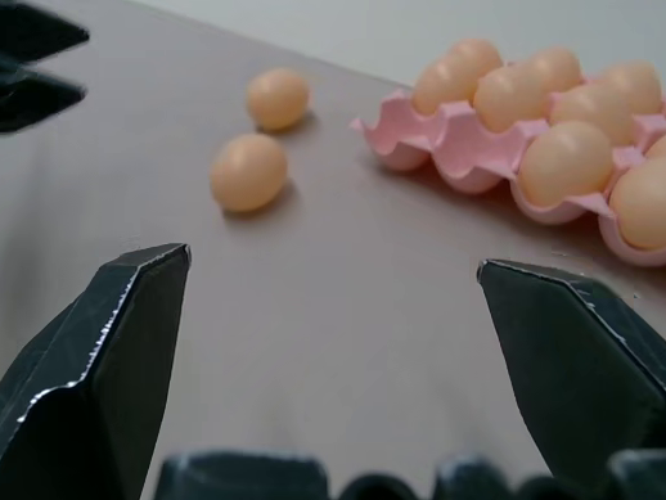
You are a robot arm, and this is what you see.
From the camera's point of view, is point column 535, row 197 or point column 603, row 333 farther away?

Of point column 603, row 333 and point column 535, row 197, the one with the larger depth is point column 535, row 197.

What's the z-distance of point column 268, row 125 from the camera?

Looking through the camera, point column 268, row 125 is about 0.340 m away.

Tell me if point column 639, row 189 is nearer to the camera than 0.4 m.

Yes.

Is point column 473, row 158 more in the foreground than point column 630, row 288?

No.

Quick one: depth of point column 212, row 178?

Point column 212, row 178 lies at roughly 0.270 m from the camera.

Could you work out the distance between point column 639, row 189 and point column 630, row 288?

Taking depth into account, point column 639, row 189 and point column 630, row 288 are 0.046 m apart.

